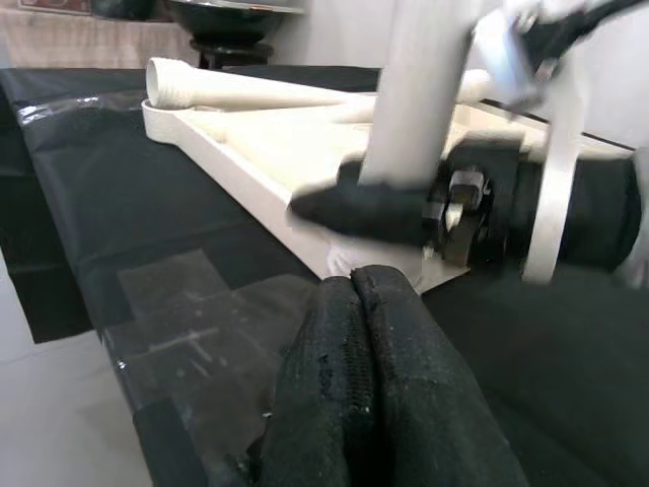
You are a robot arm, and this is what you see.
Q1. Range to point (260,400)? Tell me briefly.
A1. 0.192 m from the camera.

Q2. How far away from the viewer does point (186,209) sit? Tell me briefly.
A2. 0.325 m.

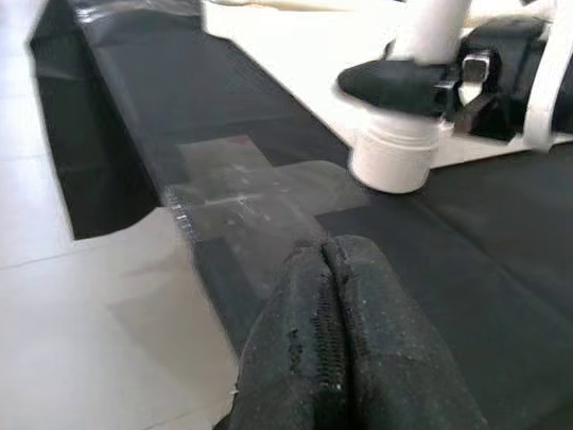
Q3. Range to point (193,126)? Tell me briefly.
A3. 0.322 m from the camera.

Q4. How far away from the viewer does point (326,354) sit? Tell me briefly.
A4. 0.062 m.

